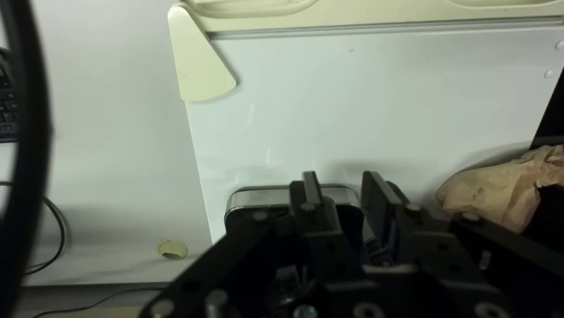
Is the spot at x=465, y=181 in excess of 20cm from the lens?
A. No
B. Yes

B

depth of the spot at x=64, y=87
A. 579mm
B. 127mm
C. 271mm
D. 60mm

A

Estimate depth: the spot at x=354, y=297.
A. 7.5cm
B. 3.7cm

A

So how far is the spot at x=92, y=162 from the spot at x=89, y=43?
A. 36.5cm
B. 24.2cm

B

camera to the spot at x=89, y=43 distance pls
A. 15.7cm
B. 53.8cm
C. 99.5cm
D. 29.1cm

B

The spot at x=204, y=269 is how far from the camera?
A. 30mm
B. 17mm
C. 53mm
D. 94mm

D

